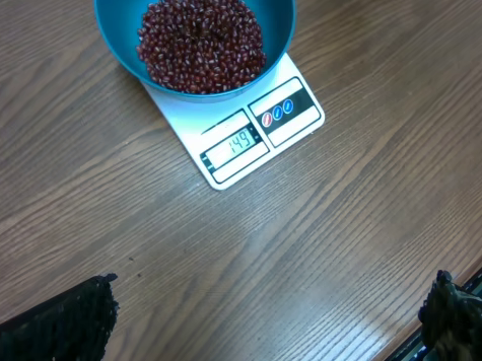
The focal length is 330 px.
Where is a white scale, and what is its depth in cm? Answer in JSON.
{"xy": [235, 132], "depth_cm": 35.6}
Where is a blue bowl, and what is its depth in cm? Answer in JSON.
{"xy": [120, 10], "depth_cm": 29.7}
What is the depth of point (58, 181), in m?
0.34
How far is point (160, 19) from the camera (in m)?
0.33
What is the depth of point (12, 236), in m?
0.33
